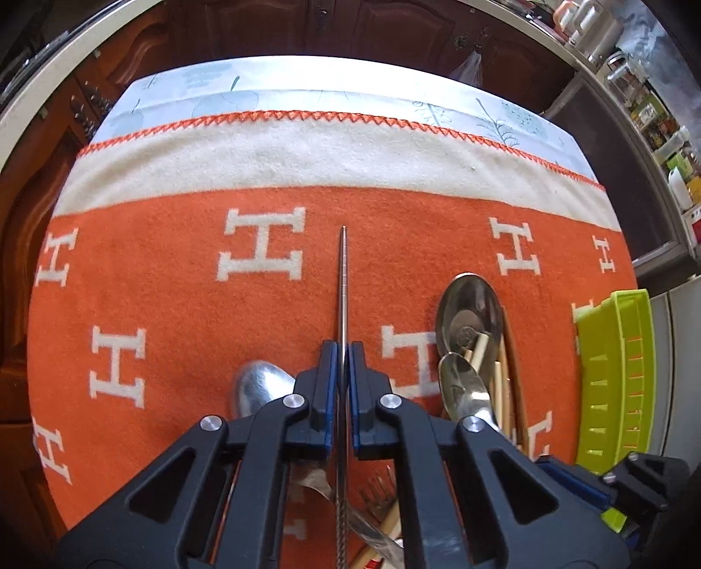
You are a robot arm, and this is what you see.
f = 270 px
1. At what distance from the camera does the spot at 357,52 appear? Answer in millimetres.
518 millimetres
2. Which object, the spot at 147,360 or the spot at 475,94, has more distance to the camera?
the spot at 475,94
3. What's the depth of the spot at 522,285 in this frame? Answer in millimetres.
160 millimetres
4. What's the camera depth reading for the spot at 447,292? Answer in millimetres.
140 millimetres
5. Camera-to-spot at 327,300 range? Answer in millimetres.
137 millimetres
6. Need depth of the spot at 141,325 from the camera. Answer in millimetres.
116 millimetres
